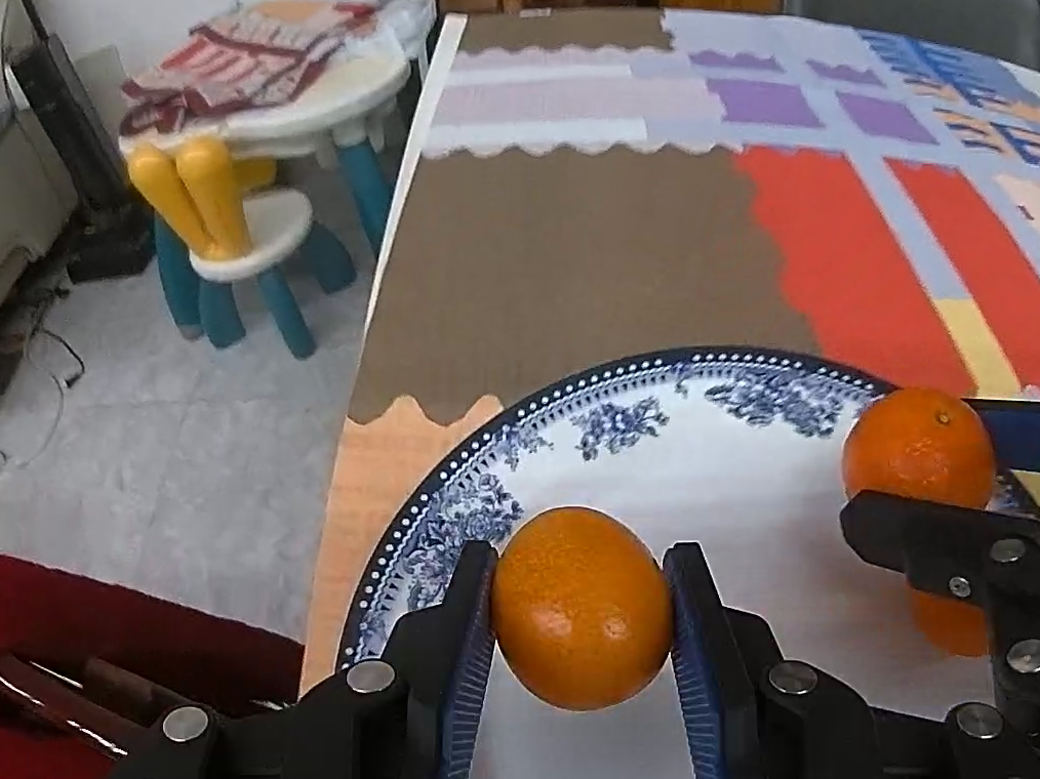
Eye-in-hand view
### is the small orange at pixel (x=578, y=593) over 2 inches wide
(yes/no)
No.

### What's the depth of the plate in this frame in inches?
7.4

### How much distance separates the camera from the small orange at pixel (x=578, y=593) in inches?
3.9

